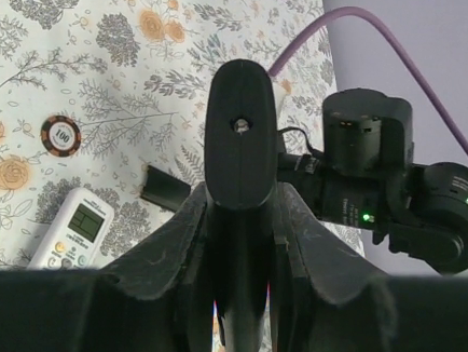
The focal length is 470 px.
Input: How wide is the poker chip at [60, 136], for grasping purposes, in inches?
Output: 1.4 inches
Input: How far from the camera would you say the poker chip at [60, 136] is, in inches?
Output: 17.2 inches
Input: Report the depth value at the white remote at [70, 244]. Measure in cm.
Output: 40.2 centimetres
